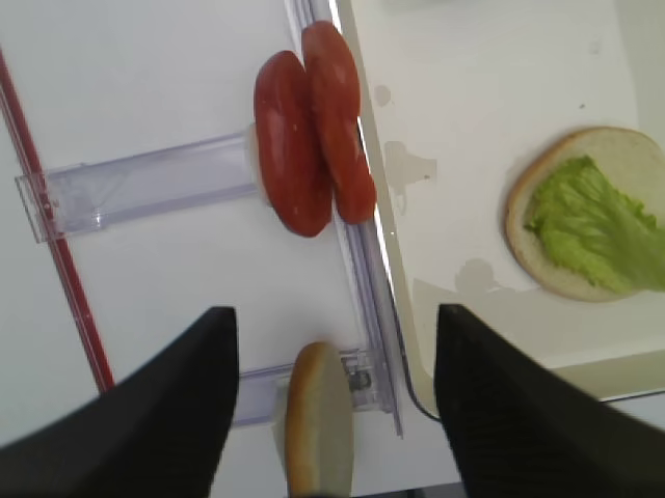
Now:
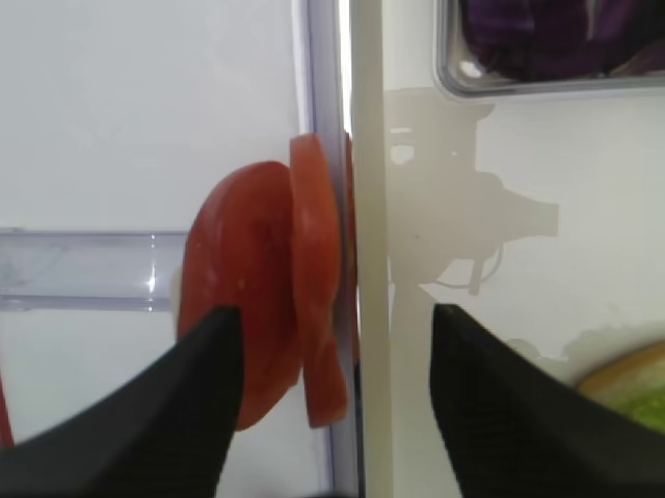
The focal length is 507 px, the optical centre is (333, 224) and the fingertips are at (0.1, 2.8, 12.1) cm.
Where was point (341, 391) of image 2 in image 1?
[372, 190]
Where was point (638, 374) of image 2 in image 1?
[553, 157]
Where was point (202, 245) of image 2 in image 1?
[266, 101]
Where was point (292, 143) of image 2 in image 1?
[309, 30]
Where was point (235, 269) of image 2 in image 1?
[291, 114]
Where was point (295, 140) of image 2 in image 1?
[311, 26]
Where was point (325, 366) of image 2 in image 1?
[359, 170]
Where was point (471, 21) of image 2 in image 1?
out of view
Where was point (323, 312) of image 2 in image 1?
[354, 131]
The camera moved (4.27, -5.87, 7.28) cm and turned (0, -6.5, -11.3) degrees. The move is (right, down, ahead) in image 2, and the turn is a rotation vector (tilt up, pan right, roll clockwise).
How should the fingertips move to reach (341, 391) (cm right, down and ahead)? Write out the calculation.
Same point in image 1: (372, 190)
Lens distortion: small
Corrected for the turn = (372, 190) rotated by (0, 6.5, 11.3) degrees = (436, 204)
Disparity in y = 204 - 391 = -187 px
Pixels from centre = 204 - 224 = -20 px
Depth = (focal length * move down - pixels from centre * move ahead) / disparity = (507 * (-5.87) - (-20) * 7.28) / (-187) = (-2976.09 - (-145.6)) / (-187) = -2830.49 / (-187) = 15.1 cm
Right of the camera = (x - centre x) * depth / focal length = (341 - 333) * 15.1 / 507 = 0.2 cm
Down from the camera = (y - centre y) * depth / focal length = (391 - 224) * 15.1 / 507 = 5.0 cm
Offset = (right, down, depth) - fingertips = (0.2, 5.0, 15.1) - (0.1, 2.8, 12.1) = (0.1, 2.2, 3.0) cm
Between the fingers? no
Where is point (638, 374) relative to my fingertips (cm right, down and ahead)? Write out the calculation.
Same point in image 1: (553, 157)
Lens distortion: small
Corrected for the turn = (553, 157) rotated by (0, 6.5, 11.3) degrees = (635, 206)
Disparity in y = 206 - 374 = -168 px
Pixels from centre = 206 - 224 = -18 px
Depth = (focal length * move down - pixels from centre * move ahead) / disparity = (507 * (-5.87) - (-18) * 7.28) / (-168) = (-2976.09 - (-131.04)) / (-168) = -2845.05 / (-168) = 16.9 cm
Right of the camera ~ 10.0 cm
Down from the camera ~ 4.9 cm
Offset = (right, down, depth) - fingertips = (10.0, 4.9, 16.9) - (0.1, 2.8, 12.1) = (9.9, 2.1, 4.8) cm
Between the fingers? no
